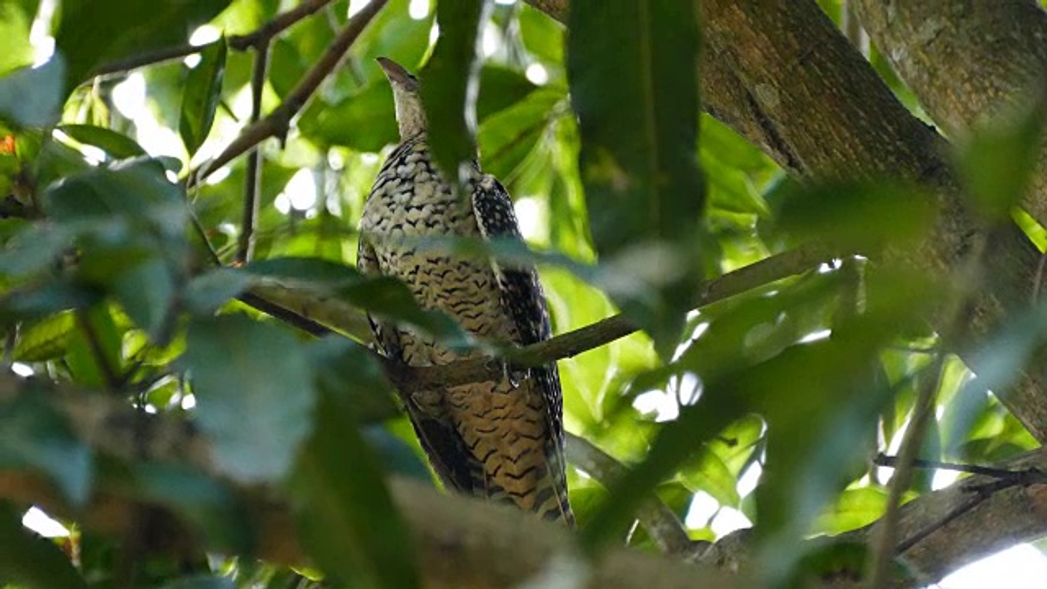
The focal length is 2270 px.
Question: How far off is the green leaf at 362,293 from the thin twig at 596,331 in metres? A rough figure will do. Digits only.
Answer: 0.4

Question: In terms of distance from the camera, does the thin twig at 596,331 exceed the spot at pixel 118,184?
Answer: Yes

Question: Distance from the spot at pixel 172,454 to the spot at pixel 627,64 in metres? A rough figure will do. Digits only.
Answer: 0.3

Question: Range to the green leaf at 362,293 in metres? A rough figure will do. Digits only.
Answer: 1.3

Question: What's the depth to the spot at pixel 650,295 in metres? A rough figure will do. Digits only.
Answer: 1.2

Question: what depth is the spot at pixel 627,64 at
I need it in metres. A rough figure will do. Digits only.
Answer: 1.3

Question: Is the spot at pixel 172,454 more distant from the camera than 3 meters?
Answer: No

